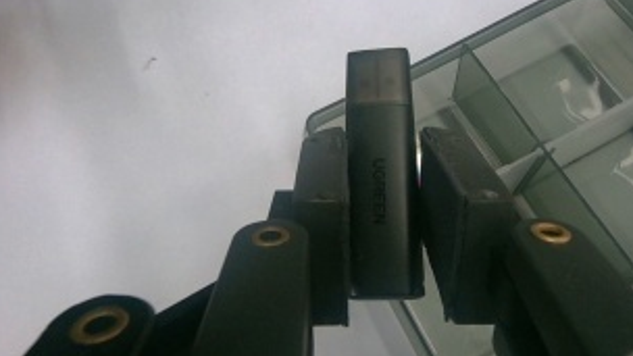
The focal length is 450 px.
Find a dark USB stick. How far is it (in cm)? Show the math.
Location: (386, 250)
Endpoints: (379, 51), (387, 297)
Span in pixels = √((387 - 379)² + (297 - 51)²) = 246 px
Real span ≈ 5.5 cm
Depth = focal length · real span / span in pixels = 450 · 5.5 / 246 = 10.1 cm
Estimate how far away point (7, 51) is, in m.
0.24
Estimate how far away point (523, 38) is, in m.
0.18
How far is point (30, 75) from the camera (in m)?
0.23
